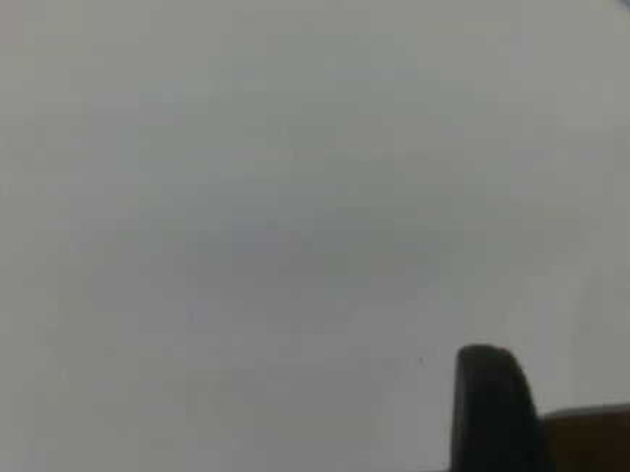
How far is the spot at pixel (494, 51) to the spot at pixel (383, 204) in inches? A rough figure will do.
Answer:
They're about 5 in apart.
Along the viewing direction, how far away is the spot at pixel (383, 204) in inches? A rough figure will do.
Answer:
20 in or so.
How far apart are the spot at pixel (147, 361) and the spot at pixel (21, 417) in real space, point to point in inches? A rough figure will do.
Answer:
They're about 3 in apart.
In terms of distance from the camera, does the spot at pixel (147, 361) exceed the spot at pixel (494, 51)? Reply YES or NO.
Answer:
NO
For this image, determine the depth of the spot at pixel (21, 417). (Unit: inches) A rough figure will do.
Answer:
Roughly 19 in.
What depth would a depth sensor at the camera report for the spot at pixel (299, 365) in inches? A rough figure will do.
Answer:
Maybe 19 in.
From where this photo was taken, how far away is the spot at pixel (582, 310) in inches? A rough figure will do.
Answer:
It's about 19 in away.
